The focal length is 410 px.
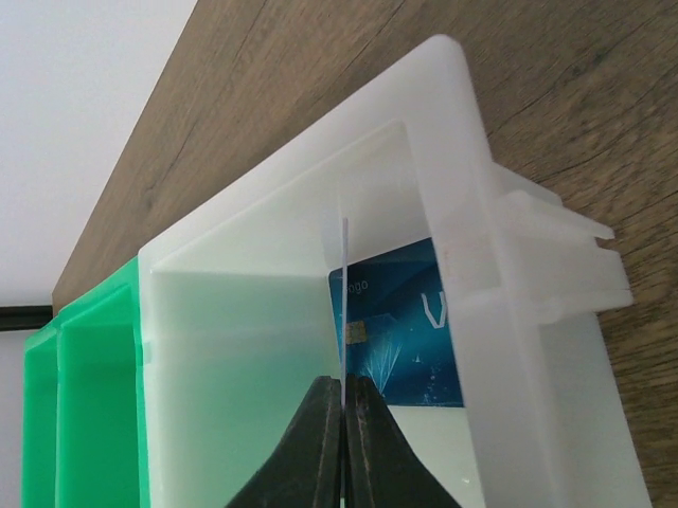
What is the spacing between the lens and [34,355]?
297 millimetres

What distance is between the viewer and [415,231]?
131mm

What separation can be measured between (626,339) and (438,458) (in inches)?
2.85

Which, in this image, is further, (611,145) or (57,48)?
(57,48)

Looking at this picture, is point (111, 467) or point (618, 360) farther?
point (111, 467)

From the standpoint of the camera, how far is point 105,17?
0.298 metres

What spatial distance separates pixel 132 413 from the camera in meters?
0.225

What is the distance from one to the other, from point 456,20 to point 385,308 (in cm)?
10.8

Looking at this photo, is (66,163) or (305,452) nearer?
(305,452)

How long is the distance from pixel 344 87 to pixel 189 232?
11.0 centimetres

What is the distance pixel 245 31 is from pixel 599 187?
0.743 ft

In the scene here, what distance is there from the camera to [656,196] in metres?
0.104

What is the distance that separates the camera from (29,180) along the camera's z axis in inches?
16.04

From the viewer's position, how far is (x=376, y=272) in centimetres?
15.5

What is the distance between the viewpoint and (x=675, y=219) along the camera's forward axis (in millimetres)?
101

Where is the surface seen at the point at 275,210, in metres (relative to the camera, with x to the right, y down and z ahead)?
(-0.014, -0.010, 0.098)

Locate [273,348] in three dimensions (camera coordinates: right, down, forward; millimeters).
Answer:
(-23, 35, 153)

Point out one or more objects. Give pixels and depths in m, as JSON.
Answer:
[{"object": "thin card", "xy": [343, 275], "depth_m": 0.156}, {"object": "blue card", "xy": [413, 340], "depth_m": 0.142}, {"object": "bin", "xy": [457, 148], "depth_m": 0.057}]
